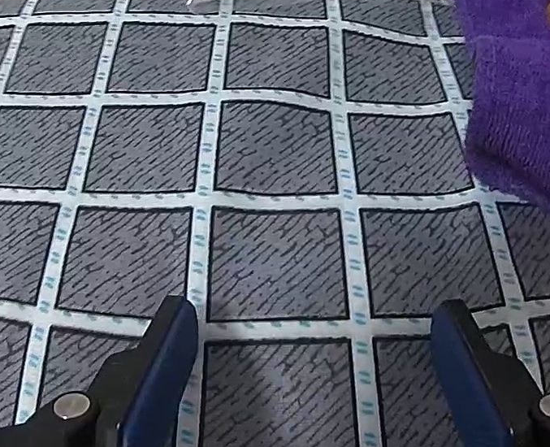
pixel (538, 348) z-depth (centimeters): 11.4
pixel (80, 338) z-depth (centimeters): 12.0
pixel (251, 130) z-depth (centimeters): 15.8
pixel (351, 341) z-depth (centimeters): 12.0
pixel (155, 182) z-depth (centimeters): 14.7
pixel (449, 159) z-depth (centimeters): 15.1
